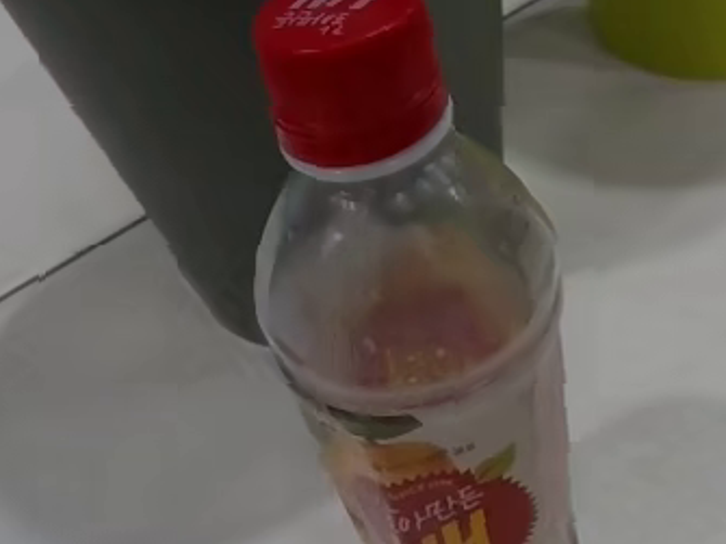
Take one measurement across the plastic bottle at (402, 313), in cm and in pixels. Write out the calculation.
True size ≈ 6.4 cm
Opposite edges: (260, 322), (561, 303)
Apparent size = √((561 - 260)² + (322 - 303)²) = 302 px
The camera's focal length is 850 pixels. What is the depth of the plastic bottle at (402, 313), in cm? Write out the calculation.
Distance = focal length · true size / apparent size = 850 · 6.4 / 302 = 18.0 cm
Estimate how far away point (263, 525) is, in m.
0.34
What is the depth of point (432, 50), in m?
0.14
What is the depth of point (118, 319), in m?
0.42
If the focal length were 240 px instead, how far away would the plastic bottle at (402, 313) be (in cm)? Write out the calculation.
Distance = focal length · true size / apparent size = 240 · 6.4 / 302 = 5.1 cm
